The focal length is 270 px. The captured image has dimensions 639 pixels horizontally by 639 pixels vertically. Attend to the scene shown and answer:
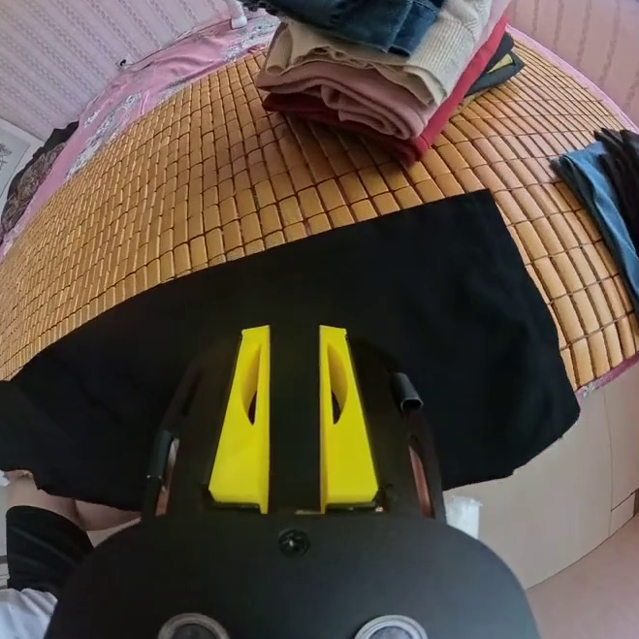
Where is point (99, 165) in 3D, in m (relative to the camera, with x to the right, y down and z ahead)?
(-0.503, -0.370, 0.443)

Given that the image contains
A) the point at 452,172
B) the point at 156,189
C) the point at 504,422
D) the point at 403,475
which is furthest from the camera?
the point at 156,189

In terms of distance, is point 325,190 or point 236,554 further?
point 325,190

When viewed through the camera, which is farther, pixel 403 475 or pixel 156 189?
pixel 156 189

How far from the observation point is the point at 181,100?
0.417m

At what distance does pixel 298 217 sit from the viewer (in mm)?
251

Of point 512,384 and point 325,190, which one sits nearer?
point 512,384

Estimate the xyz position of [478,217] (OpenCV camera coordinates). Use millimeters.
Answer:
(139, -88, 206)

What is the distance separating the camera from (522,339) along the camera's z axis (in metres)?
0.174

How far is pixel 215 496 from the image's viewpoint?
5.4 centimetres

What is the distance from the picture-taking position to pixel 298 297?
0.738ft

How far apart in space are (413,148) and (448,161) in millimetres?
51

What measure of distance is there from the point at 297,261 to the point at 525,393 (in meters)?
0.213

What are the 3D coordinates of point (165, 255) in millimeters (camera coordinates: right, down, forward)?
(-179, -77, 281)

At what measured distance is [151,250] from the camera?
0.952 feet

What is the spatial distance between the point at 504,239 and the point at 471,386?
126 millimetres

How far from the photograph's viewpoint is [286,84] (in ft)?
0.699

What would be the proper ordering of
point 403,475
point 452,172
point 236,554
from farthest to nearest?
point 452,172 → point 403,475 → point 236,554

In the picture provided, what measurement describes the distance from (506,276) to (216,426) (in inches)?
8.86

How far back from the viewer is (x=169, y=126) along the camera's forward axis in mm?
390

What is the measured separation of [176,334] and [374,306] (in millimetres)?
188

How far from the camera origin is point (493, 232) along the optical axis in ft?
0.657

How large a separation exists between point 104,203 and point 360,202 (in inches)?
18.34
